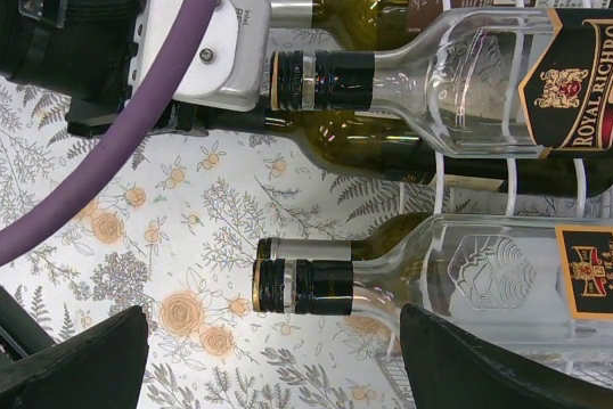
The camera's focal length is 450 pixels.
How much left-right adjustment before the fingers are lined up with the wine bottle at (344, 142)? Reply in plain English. The lateral move that lines the hand up with the wine bottle at (344, 142) is 46 mm right.
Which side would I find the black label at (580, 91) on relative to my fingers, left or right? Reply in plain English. With the gripper as reference, the black label at (580, 91) sits to the right.
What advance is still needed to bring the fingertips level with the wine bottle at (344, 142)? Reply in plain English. Along the gripper's pointing direction, the wine bottle at (344, 142) lies ahead of the fingertips by 158 mm.
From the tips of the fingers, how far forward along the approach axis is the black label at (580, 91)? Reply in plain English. Depth-wise, along the approach, the black label at (580, 91) lies in front of the fingers by 100 mm.
